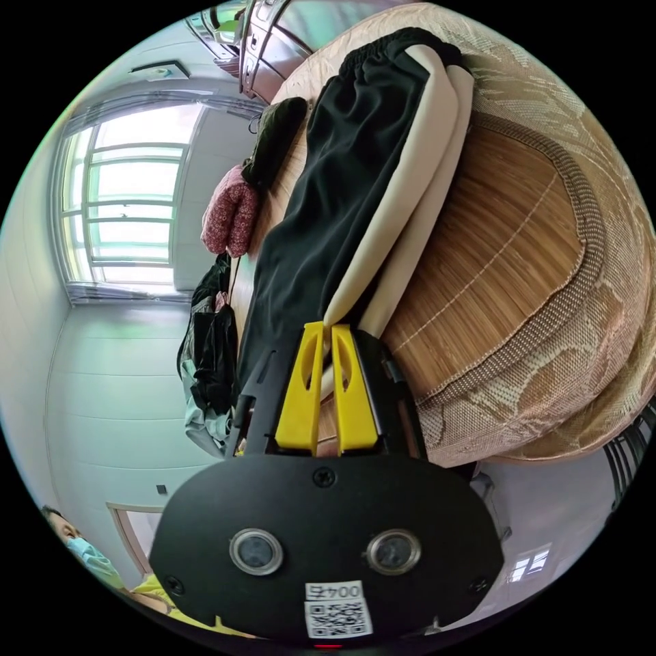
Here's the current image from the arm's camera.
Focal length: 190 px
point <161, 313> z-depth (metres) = 2.59
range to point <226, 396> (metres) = 0.93
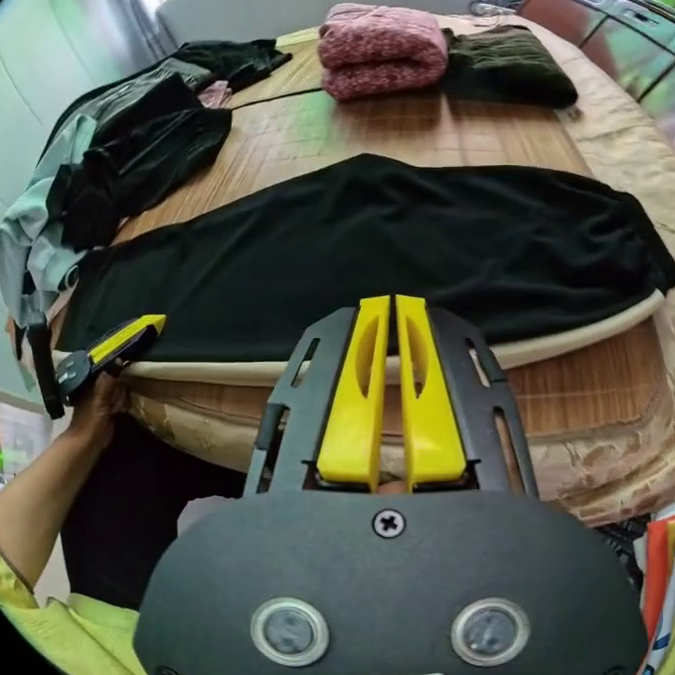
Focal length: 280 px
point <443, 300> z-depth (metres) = 0.30
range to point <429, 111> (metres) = 0.47
